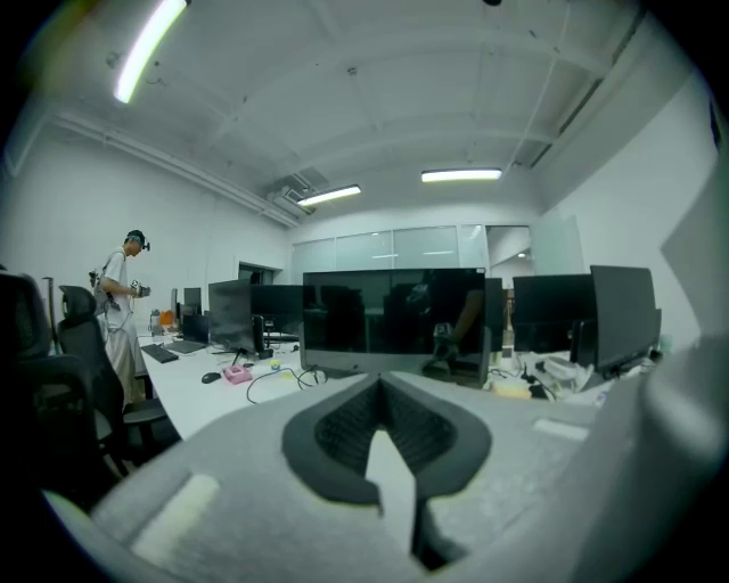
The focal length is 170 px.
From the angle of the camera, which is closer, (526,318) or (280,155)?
(526,318)

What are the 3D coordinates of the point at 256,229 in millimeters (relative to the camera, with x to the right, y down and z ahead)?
(-1688, -910, 2268)

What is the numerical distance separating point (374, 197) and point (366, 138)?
2.804 feet

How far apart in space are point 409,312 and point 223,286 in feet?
2.930

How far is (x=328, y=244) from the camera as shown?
2561 millimetres

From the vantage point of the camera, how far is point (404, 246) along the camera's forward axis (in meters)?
2.248

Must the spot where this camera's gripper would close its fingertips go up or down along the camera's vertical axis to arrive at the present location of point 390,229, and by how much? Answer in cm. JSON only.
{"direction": "up", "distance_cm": 88.1}

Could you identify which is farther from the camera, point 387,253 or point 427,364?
point 387,253

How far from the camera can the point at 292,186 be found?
92.13 inches

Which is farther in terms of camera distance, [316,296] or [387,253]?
[387,253]

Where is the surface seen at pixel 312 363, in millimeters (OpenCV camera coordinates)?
(-178, 242, 514)

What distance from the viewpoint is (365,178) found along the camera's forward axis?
2373mm

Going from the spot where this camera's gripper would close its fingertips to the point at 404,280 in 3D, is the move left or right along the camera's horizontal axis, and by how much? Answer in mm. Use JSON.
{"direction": "right", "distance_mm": 87}

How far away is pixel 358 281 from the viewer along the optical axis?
0.473m

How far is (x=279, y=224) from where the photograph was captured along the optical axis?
2672 mm

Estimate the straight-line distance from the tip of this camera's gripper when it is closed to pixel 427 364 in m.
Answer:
0.371

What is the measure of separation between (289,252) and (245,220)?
2.943 feet

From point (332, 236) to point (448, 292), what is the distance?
2.406 m

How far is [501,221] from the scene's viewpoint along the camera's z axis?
6.067ft

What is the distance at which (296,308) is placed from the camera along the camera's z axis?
974mm

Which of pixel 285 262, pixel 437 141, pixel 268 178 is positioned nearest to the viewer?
pixel 437 141

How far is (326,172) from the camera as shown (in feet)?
7.343

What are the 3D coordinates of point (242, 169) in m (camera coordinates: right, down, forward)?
(-1.720, -1.645, 1.744)

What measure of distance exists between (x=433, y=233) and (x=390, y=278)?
6.591 ft

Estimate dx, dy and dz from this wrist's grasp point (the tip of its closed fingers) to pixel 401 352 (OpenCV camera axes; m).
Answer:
(0.081, 0.115, 0.325)

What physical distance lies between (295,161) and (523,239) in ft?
10.678

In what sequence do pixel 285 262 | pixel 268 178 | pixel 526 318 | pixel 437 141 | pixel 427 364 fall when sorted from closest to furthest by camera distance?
1. pixel 427 364
2. pixel 526 318
3. pixel 437 141
4. pixel 268 178
5. pixel 285 262
